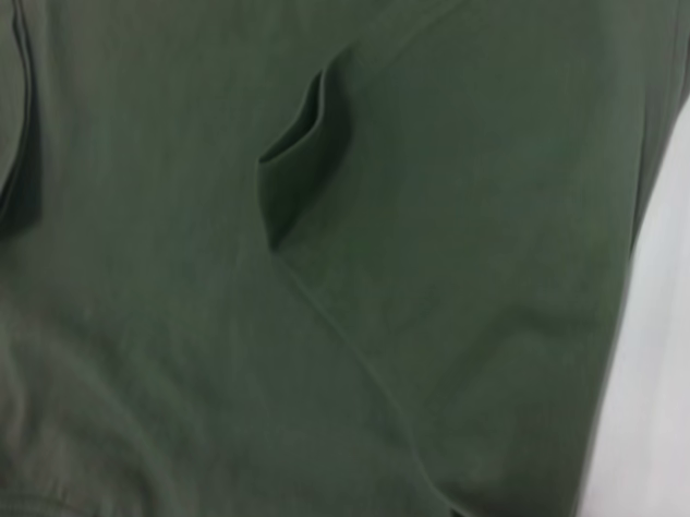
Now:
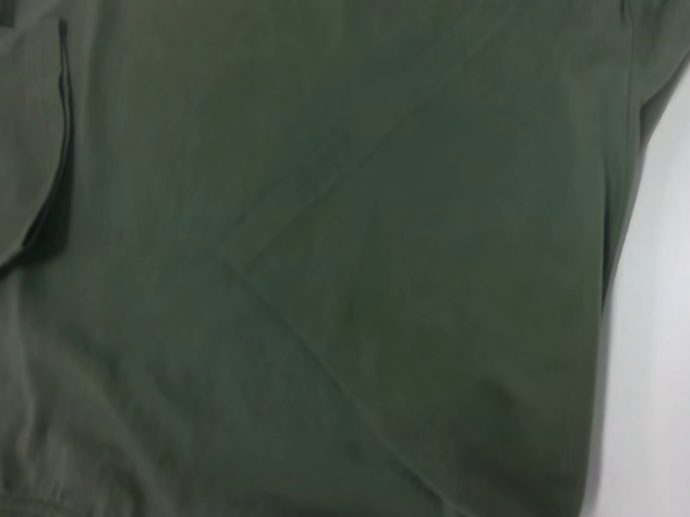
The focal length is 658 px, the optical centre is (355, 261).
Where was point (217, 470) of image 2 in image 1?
[236, 461]
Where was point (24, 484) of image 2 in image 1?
[20, 481]
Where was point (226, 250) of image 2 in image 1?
[227, 217]
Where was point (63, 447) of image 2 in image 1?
[61, 440]
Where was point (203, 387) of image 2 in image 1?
[213, 371]
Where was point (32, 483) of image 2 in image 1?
[28, 480]
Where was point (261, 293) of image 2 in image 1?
[271, 266]
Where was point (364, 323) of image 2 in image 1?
[392, 296]
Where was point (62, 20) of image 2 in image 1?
out of view
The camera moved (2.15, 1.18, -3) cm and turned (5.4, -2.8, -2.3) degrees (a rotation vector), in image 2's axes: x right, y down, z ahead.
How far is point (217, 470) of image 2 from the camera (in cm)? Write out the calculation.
Match in image 1: (236, 461)
Lens distortion: small
With the camera's turn undone = (236, 461) rotated by (-5.4, 2.8, 2.3) degrees = (256, 525)
Disparity in y = 525 - 470 = 55 px
Pixels from centre = 525 - 261 = 264 px
Depth = (focal length * move down - pixels from centre * move ahead) / disparity = (658 * 1.18 - 264 * (-3)) / 55 = (776.44 - (-792)) / 55 = 1568.44 / 55 = 28.5 cm
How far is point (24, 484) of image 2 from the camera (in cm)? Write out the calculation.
Match in image 1: (20, 481)
Lens distortion: small
With the camera's turn undone = (20, 481) rotated by (-5.4, 2.8, 2.3) degrees = (39, 533)
Disparity in y = 533 - 484 = 49 px
Pixels from centre = 533 - 261 = 272 px
Depth = (focal length * move down - pixels from centre * move ahead) / disparity = (658 * 1.18 - 272 * (-3)) / 49 = (776.44 - (-816)) / 49 = 1592.44 / 49 = 32.5 cm
